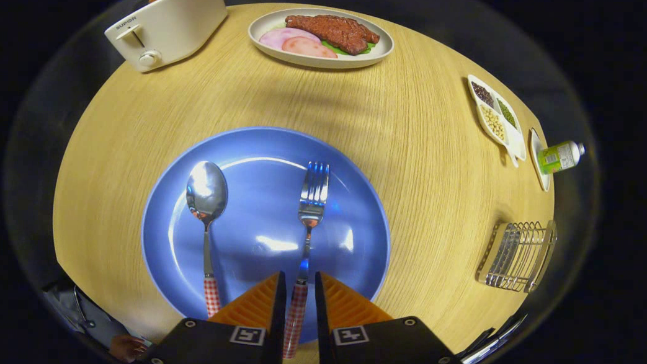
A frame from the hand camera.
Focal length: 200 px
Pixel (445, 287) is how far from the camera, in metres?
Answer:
0.182
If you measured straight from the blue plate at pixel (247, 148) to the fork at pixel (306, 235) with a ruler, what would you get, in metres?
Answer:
0.101
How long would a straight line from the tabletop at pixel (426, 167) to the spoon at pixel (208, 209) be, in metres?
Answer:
0.228
